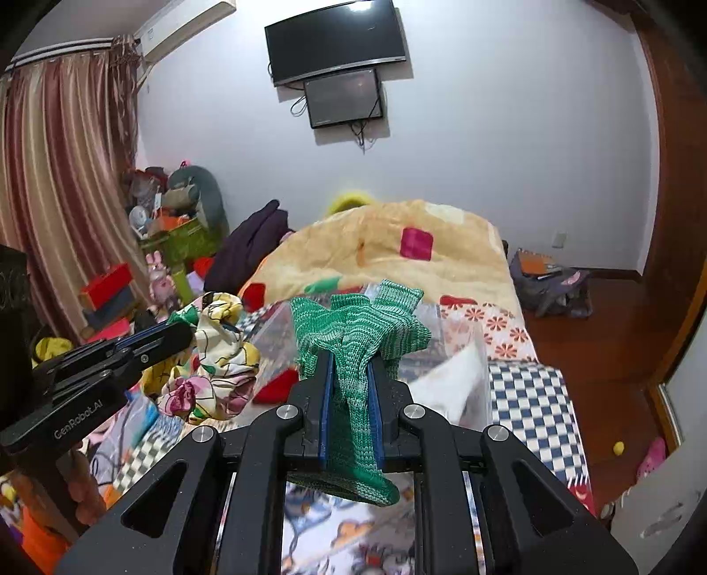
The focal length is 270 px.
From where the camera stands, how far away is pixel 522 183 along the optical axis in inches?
46.73

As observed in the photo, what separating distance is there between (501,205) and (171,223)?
6.404 feet

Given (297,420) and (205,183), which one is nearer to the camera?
(297,420)

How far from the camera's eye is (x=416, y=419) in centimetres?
7.3

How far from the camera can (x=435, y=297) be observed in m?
0.566

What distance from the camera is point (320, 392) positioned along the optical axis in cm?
8.9

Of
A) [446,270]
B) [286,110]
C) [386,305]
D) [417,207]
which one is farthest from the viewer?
[286,110]

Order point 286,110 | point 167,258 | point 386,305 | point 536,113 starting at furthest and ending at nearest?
point 167,258 > point 286,110 > point 536,113 > point 386,305

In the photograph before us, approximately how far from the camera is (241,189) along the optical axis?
162.2 centimetres

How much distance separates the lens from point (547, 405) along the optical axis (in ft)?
0.806

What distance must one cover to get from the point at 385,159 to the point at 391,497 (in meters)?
1.499

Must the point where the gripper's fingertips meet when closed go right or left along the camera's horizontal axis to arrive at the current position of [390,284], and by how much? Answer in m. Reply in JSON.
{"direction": "right", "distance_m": 0.022}

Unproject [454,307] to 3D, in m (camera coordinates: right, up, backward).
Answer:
(0.225, -0.029, -0.532)

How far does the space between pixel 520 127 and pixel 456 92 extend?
1.268 ft

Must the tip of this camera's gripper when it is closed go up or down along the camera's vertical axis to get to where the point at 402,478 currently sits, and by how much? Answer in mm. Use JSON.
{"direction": "down", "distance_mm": 139}

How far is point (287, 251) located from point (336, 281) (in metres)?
0.297

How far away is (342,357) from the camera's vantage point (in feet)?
0.374

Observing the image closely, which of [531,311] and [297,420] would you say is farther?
[531,311]

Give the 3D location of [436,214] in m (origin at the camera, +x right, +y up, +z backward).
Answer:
(0.255, 0.222, -0.719)

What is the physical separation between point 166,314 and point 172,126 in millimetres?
1497

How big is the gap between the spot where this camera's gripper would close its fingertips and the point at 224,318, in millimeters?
81

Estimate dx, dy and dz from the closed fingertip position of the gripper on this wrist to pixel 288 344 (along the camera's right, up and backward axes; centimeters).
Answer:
(-8.0, -3.4, -23.7)

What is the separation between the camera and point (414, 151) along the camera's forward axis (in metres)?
1.274

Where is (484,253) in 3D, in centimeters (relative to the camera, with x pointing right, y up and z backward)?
(37.3, 10.8, -66.4)

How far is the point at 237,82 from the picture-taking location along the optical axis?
47.59 inches

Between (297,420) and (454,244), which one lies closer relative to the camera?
(297,420)

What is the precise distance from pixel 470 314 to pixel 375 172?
1134 millimetres
